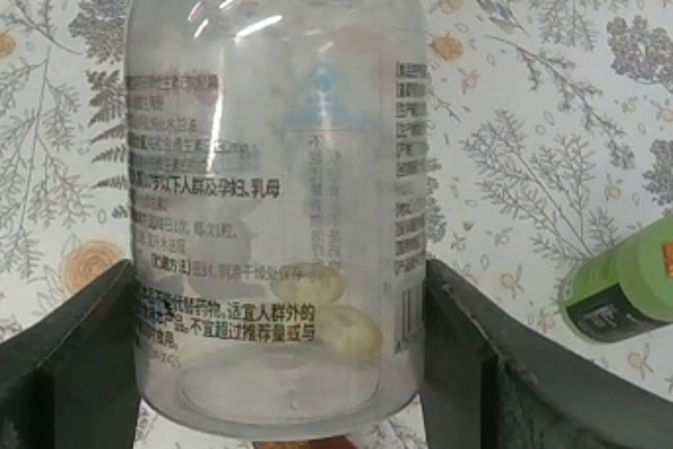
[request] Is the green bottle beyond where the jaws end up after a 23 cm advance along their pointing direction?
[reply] No
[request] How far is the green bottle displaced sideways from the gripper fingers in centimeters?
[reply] Right 18.8 cm
